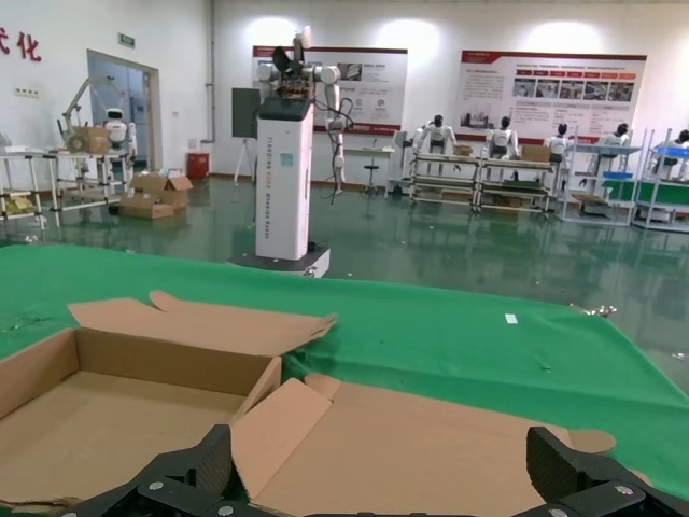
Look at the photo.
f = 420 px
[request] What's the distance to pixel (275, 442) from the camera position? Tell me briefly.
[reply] Depth: 0.36 meters.
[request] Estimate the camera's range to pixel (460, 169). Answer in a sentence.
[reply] It's about 5.90 meters away.
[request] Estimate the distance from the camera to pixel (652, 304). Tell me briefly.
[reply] Around 2.96 meters.
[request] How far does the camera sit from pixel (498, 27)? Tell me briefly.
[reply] Maybe 5.75 meters.
